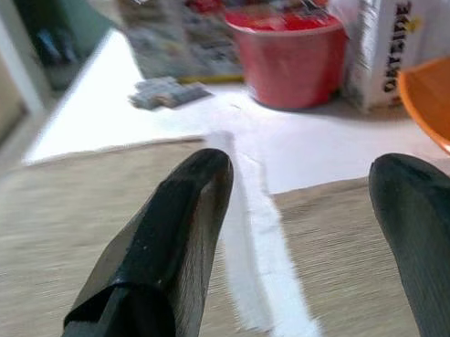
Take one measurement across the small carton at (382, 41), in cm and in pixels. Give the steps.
True span ≈ 5.2 cm
Opposite edges: (357, 37), (418, 48)
Apparent span = sqrt((418 - 357)^2 + (48 - 37)^2) = 62 px
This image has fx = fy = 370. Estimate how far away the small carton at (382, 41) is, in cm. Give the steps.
Depth = focal length * true span / apparent span = 370 * 5.2 / 62 = 31.0 cm
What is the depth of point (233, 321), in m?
0.188
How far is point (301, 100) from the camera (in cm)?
34.7
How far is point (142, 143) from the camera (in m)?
0.327
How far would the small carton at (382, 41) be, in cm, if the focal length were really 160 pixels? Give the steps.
Depth = focal length * true span / apparent span = 160 * 5.2 / 62 = 13.4 cm
